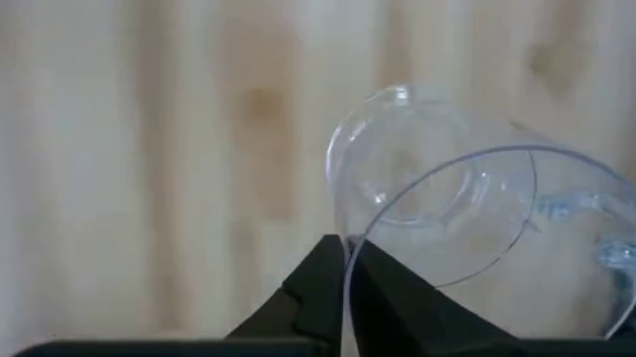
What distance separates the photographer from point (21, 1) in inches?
7.42

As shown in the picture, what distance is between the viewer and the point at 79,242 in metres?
0.223

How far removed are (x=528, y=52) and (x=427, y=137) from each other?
7.8 cm

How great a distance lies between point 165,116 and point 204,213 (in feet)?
0.187

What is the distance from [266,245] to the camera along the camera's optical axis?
9.67 inches

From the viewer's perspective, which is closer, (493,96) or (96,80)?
(96,80)

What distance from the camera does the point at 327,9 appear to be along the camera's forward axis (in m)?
0.218

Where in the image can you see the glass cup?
(457,223)

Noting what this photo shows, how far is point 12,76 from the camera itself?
0.196 metres

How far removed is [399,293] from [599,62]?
25.9 centimetres

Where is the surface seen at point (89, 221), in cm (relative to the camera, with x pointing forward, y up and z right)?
(22.1, -2.3, -12.3)

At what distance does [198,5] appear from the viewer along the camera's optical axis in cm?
20.5

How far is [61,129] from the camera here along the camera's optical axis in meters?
0.206

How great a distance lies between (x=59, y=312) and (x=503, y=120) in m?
0.283

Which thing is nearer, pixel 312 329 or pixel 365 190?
pixel 312 329

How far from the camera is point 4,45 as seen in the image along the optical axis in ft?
0.629

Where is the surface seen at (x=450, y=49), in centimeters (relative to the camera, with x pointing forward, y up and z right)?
(23.7, 7.3, 7.5)
